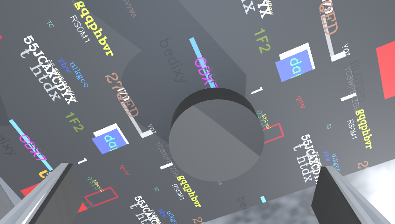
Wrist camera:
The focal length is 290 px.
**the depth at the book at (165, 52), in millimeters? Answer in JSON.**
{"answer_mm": 99}

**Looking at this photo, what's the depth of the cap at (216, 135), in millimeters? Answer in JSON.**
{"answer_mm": 100}

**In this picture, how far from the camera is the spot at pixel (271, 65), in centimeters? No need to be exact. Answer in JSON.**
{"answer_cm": 10}

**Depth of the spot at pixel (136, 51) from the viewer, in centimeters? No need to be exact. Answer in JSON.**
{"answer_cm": 10}

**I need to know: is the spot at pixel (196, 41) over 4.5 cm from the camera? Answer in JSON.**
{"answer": true}

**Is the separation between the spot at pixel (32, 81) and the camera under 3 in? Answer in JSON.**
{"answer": false}

